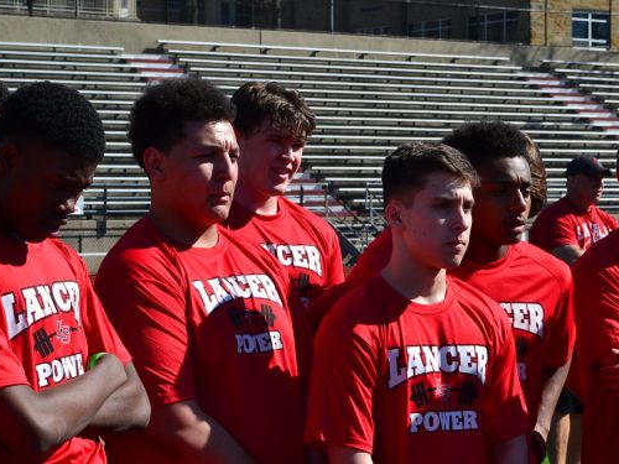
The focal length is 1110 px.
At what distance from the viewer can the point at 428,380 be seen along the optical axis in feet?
10.7

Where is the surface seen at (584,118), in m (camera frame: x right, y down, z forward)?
(5.96, -2.46, 23.94)

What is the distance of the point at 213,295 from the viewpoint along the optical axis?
131 inches

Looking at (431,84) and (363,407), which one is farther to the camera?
(431,84)

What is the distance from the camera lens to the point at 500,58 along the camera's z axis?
1029 inches

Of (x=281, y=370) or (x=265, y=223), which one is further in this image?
(x=265, y=223)

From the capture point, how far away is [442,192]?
3.37 meters

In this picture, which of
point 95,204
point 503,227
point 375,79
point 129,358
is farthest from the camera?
point 375,79

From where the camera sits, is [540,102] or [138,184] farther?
[540,102]

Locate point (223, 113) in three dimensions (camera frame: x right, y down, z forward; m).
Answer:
(-0.27, -0.37, 3.45)

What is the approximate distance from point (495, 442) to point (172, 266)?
1130mm

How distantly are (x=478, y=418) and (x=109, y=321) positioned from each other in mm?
1138

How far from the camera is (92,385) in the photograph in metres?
2.82

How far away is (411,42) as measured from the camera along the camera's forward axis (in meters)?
25.3

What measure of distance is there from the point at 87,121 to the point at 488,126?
1.64m

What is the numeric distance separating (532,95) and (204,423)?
72.6 feet

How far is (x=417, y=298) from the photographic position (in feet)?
11.0

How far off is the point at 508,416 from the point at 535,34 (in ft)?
83.1

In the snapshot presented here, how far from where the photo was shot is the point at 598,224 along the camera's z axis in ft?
27.8

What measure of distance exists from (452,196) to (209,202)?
74 cm

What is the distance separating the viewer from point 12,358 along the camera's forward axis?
2.66 meters

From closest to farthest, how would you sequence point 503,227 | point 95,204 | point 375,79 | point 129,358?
point 129,358
point 503,227
point 95,204
point 375,79

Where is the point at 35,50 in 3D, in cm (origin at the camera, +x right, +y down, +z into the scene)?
(-510, -339, 2064)
